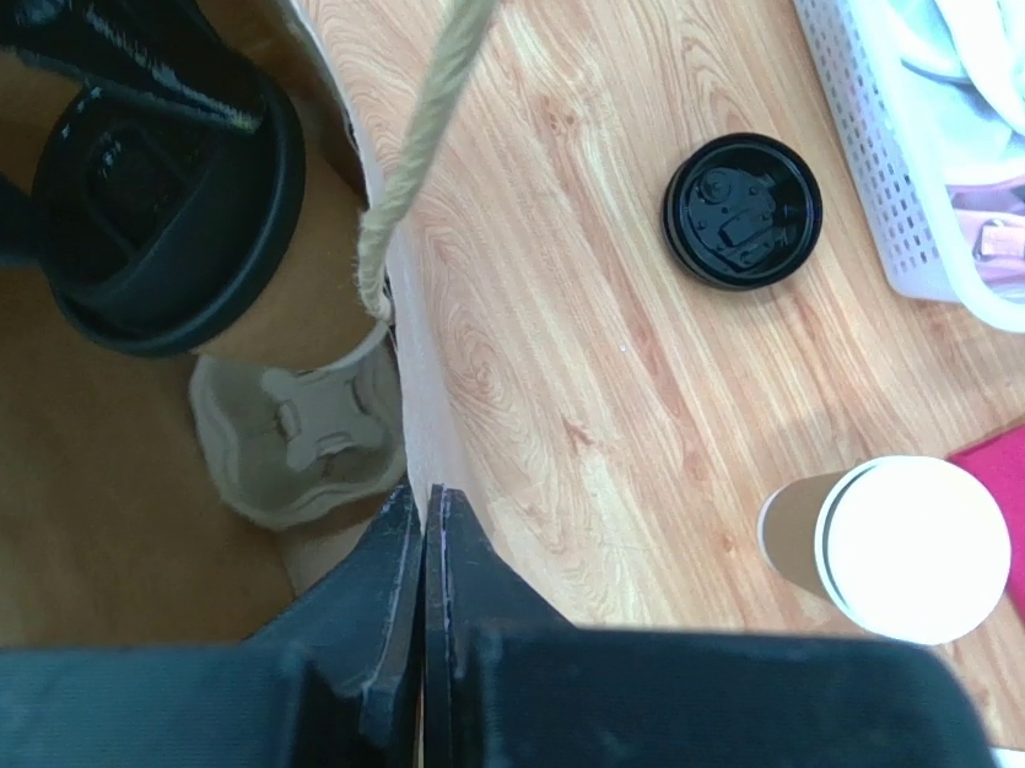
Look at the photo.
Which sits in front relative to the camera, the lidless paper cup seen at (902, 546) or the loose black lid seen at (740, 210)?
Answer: The lidless paper cup.
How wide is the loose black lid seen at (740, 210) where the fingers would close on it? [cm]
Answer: Around 9.5 centimetres.
